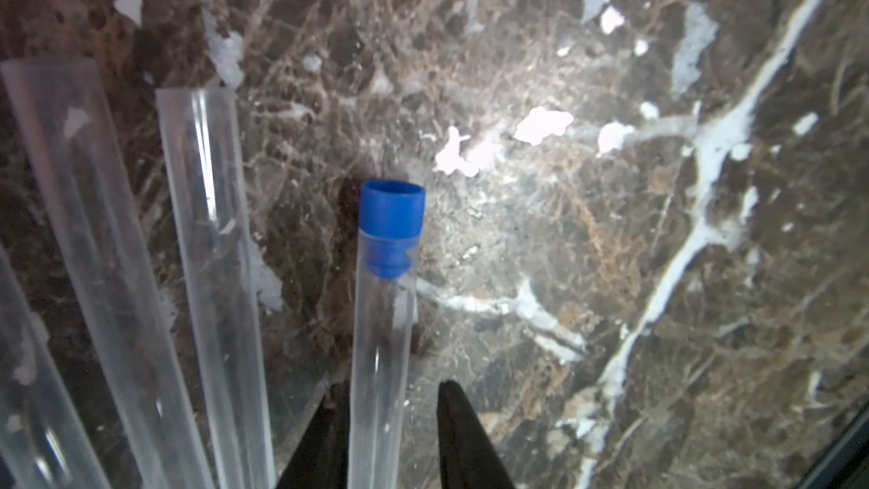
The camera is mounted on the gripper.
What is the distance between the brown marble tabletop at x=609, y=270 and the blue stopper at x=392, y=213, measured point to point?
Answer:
6.9cm or so.
